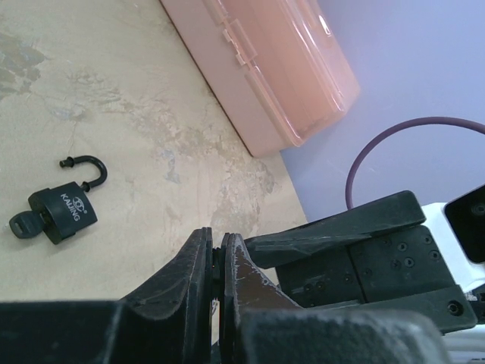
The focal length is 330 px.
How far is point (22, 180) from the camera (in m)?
0.34
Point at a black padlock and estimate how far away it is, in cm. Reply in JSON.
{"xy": [61, 215], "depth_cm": 33.1}
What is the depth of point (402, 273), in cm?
19.0
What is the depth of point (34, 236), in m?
0.32
